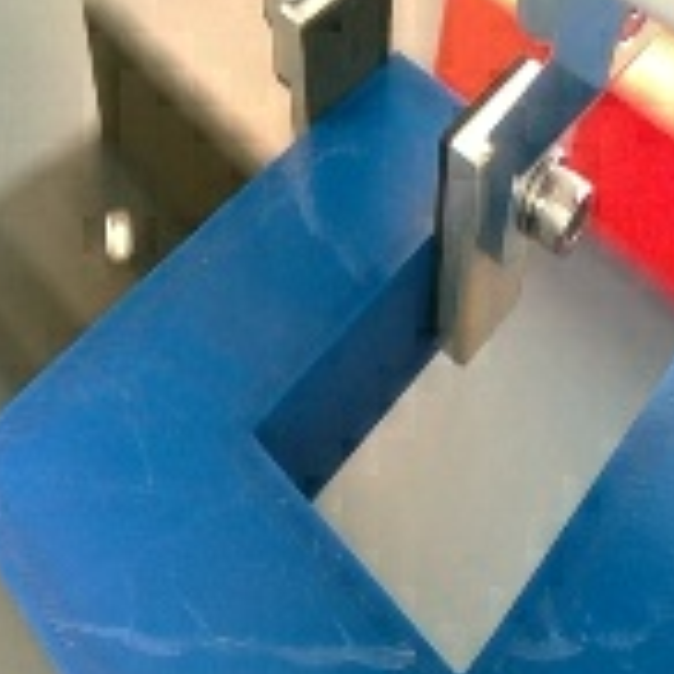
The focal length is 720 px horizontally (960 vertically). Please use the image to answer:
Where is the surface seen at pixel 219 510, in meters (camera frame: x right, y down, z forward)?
(-0.018, 0.020, 0.111)

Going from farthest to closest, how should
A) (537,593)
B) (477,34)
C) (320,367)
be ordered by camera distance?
1. (477,34)
2. (320,367)
3. (537,593)

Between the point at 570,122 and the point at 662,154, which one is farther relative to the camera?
the point at 662,154

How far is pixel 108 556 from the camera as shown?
109 mm

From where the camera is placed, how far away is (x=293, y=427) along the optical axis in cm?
12.4

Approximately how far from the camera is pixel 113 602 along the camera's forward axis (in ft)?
0.346

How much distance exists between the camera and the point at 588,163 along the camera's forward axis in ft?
0.953

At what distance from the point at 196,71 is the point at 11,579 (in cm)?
24.8

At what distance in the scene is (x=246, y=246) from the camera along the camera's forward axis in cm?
13.6

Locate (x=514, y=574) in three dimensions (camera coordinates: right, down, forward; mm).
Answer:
(56, 56, 220)

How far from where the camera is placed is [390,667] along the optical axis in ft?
0.319

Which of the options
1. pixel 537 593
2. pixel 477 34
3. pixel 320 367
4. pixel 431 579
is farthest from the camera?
pixel 477 34

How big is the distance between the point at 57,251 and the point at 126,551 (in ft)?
0.563

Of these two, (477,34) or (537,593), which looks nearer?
(537,593)

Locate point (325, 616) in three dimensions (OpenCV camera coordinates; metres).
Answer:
(-0.002, 0.030, 0.101)

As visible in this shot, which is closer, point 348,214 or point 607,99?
point 348,214

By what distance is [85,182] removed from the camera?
27.7 centimetres

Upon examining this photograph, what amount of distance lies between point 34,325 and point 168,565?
129 mm

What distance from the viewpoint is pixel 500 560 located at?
222 mm

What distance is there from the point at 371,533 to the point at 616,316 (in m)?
0.123

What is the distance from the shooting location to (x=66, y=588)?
0.107 metres

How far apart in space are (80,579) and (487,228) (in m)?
0.078

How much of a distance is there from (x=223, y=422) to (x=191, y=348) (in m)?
0.014
